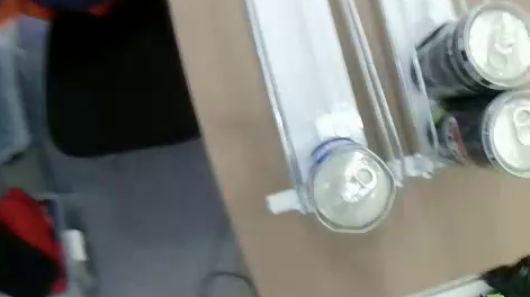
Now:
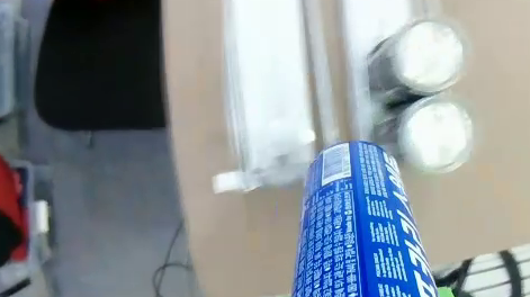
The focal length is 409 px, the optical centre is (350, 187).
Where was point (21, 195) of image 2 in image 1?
[52, 226]
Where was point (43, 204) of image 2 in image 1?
[76, 232]
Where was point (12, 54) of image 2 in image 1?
[20, 87]
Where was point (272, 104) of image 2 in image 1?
[318, 112]
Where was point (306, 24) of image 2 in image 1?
[342, 17]
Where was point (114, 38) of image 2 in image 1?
[123, 56]
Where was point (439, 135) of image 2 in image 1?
[528, 137]
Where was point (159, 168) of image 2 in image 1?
[190, 179]
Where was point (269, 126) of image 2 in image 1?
[318, 138]
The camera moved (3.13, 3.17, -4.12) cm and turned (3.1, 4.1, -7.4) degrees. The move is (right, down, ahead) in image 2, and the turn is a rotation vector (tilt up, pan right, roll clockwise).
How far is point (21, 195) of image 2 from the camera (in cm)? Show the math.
In image 1: (52, 226)
Lens distortion: too large to triangulate
Depth ≈ 103.4 cm
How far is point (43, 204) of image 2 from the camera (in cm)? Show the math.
In image 1: (76, 232)
Lens distortion: too large to triangulate
Depth ≈ 108.9 cm
